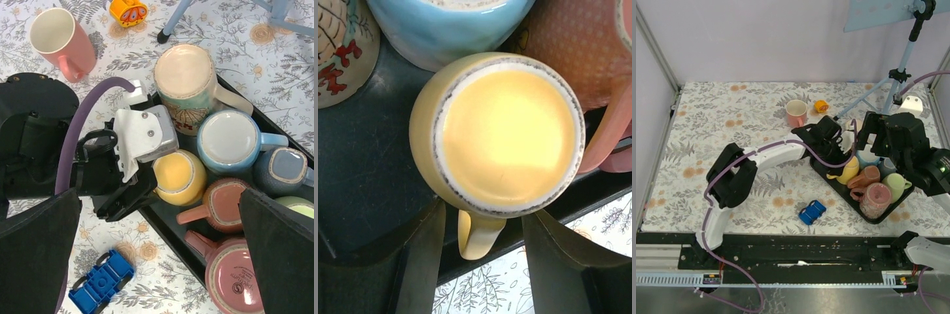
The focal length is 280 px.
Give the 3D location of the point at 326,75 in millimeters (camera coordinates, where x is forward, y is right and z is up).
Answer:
(136, -70, 39)

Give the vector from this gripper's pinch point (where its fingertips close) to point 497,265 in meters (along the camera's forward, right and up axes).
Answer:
(0.066, 0.012, -0.064)

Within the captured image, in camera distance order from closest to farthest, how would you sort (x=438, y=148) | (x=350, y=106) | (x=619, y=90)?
1. (x=438, y=148)
2. (x=619, y=90)
3. (x=350, y=106)

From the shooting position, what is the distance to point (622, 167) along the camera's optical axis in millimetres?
162

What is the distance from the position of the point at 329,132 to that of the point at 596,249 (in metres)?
0.175

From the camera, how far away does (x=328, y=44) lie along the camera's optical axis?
0.391ft

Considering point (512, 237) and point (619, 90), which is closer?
point (619, 90)

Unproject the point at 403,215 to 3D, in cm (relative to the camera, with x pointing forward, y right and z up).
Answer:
(19.8, -5.0, -4.1)

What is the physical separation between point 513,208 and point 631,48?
7.2 cm

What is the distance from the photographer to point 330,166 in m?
0.188

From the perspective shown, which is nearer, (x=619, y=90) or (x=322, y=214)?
(x=619, y=90)

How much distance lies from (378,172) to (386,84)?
5.8 centimetres

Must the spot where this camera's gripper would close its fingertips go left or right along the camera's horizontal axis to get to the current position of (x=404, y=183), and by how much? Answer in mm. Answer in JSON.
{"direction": "left", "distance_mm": 54}

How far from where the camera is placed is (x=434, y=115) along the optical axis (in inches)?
3.66

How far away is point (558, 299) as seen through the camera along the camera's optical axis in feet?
0.225

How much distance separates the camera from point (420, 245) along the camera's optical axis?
87mm

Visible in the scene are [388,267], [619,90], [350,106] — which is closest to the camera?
[388,267]

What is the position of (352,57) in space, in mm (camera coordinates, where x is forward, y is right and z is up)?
(145, -62, 50)

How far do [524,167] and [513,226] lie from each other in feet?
0.367

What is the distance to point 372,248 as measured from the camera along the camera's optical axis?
3.07 inches

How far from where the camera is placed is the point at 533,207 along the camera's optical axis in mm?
102

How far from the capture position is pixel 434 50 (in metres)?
0.132

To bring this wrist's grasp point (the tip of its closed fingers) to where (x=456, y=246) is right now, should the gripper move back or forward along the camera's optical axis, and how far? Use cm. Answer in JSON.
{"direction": "forward", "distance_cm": 5.1}

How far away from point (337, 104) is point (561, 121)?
0.148 meters

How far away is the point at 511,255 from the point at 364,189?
0.119 metres

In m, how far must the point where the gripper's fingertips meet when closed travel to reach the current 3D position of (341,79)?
0.097
